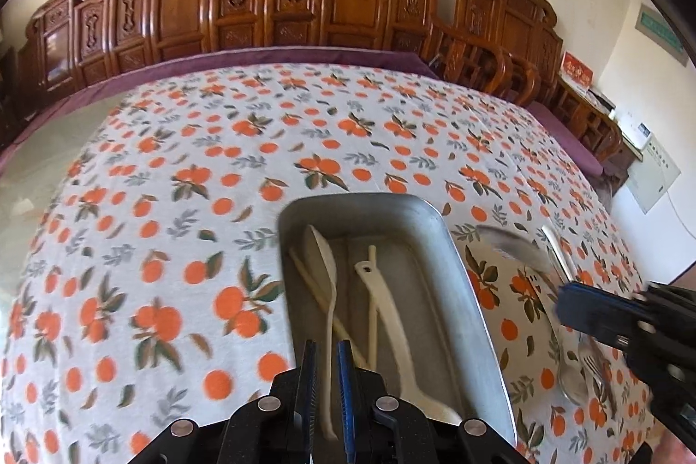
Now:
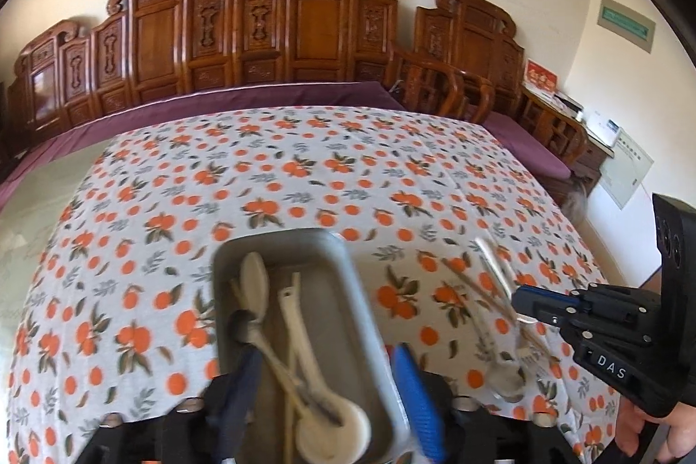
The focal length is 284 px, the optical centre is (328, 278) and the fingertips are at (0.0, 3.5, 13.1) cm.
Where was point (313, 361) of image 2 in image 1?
[408, 352]
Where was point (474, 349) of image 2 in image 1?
[547, 347]
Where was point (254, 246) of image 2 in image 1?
[324, 209]
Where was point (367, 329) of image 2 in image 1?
[467, 317]
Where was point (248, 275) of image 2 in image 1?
[312, 245]
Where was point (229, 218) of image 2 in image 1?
[280, 175]
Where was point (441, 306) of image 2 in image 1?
[518, 298]
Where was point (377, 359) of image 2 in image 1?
[476, 354]
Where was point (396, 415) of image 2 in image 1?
[498, 421]
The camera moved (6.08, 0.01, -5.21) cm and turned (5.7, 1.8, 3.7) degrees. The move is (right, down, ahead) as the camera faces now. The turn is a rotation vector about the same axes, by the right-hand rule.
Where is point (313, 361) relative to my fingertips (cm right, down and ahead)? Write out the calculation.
In image 1: (408, 352)
Lens distortion: small
Corrected for the turn = (408, 352) rotated by (-5.7, -1.8, -3.7) degrees = (406, 377)
Disparity in x = 406 − 313 = 93 px
Pixels from centre = 406 − 328 = 78 px
Depth = (focal length × move right − pixels from centre × move ahead) / disparity = (284 × 6.08 − 78 × (-5.21)) / 93 = (1726.72 − (-406.38)) / 93 = 2133.1 / 93 = 22.9 cm
Right of the camera ≈ -1.2 cm
Down from the camera ≈ 6.9 cm
From the fingertips = (right, down, depth) − fingertips = (-1.2, 6.9, 22.9) − (0.0, 3.5, 13.1) = (-1.2, 3.4, 9.8) cm
Between the fingers? no
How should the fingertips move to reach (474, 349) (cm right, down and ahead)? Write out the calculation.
In image 1: (547, 347)
Lens distortion: too large to triangulate
Estimated depth ≈ 26.5 cm
Right of the camera ≈ 15.4 cm
Down from the camera ≈ 7.5 cm
From the fingertips = (right, down, depth) − fingertips = (15.4, 7.5, 26.5) − (0.0, 3.5, 13.1) = (15.4, 4.0, 13.4) cm
Between the fingers? no
